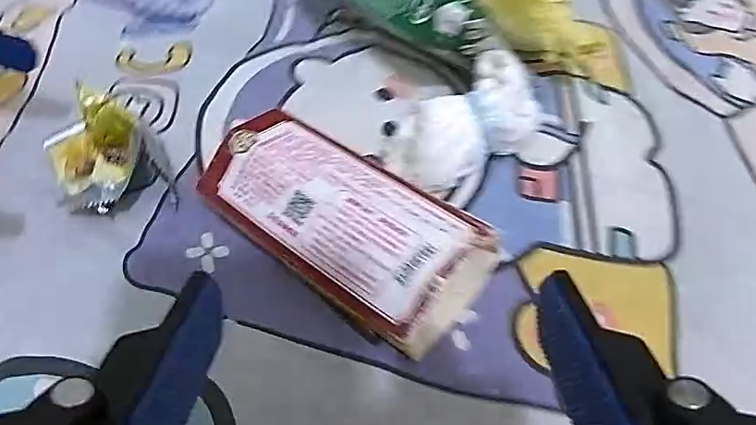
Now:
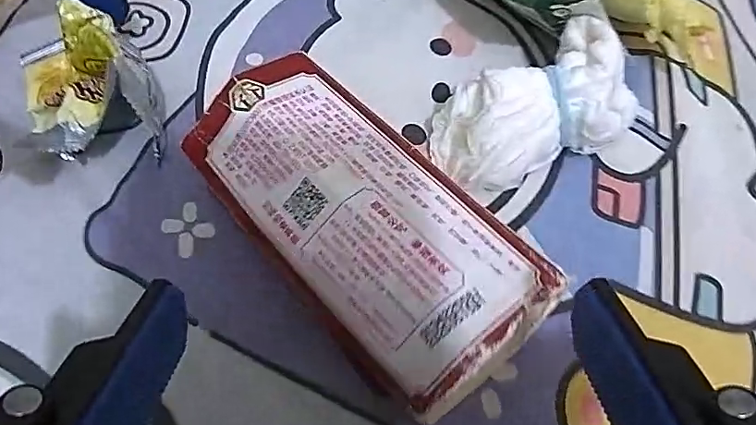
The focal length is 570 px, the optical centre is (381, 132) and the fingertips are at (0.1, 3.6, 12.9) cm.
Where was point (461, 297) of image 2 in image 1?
[421, 250]
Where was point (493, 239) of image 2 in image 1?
[438, 212]
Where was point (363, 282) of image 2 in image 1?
[349, 252]
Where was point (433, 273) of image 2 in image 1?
[399, 237]
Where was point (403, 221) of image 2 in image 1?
[371, 207]
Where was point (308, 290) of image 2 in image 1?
[309, 268]
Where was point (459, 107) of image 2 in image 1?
[403, 133]
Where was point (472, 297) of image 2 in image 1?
[428, 248]
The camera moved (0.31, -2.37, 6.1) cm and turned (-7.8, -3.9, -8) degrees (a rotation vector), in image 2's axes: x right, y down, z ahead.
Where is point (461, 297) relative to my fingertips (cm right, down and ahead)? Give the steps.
Same point in image 1: (421, 250)
Lens distortion: small
With the camera's turn undone = (421, 250) rotated by (7.8, 3.9, 8) degrees = (448, 179)
Parallax in y = 179 − 297 = -118 px
Pixels from centre = 179 − 132 = 47 px
Depth = (focal length × move down − pixels from centre × move ahead) / parallax = (570 × (-2.37) − 47 × 6.1) / (-118) = (-1350.9 − 286.7) / (-118) = -1637.6 / (-118) = 13.9 cm
Right of the camera ≈ 2.0 cm
Down from the camera ≈ 4.2 cm
Offset = (right, down, depth) − fingertips = (2.0, 4.2, 13.9) − (0.1, 3.6, 12.9) = (1.9, 0.6, 1.0) cm
If I closed now, would that point be between the fingertips? maybe
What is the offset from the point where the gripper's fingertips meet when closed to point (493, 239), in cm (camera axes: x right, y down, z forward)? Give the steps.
Same point in image 1: (438, 212)
Lens distortion: small
With the camera's turn undone = (438, 212) rotated by (7.8, 3.9, 8) degrees = (470, 144)
Parallax in y = 144 − 239 = -95 px
Pixels from centre = 144 − 132 = 12 px
Depth = (focal length × move down − pixels from centre × move ahead) / parallax = (570 × (-2.37) − 12 × 6.1) / (-95) = (-1350.9 − 73.2) / (-95) = -1424.1 / (-95) = 15.0 cm
Right of the camera = (x − centre x) × depth / focal length = (493 − 381) × 15.0 / 570 = 2.9 cm
Down from the camera = (y − centre y) × depth / focal length = (239 − 132) × 15.0 / 570 = 2.8 cm
Offset = (right, down, depth) − fingertips = (2.9, 2.8, 15.0) − (0.1, 3.6, 12.9) = (2.8, -0.8, 2.1) cm
If I closed now, would that point be between the fingertips? no
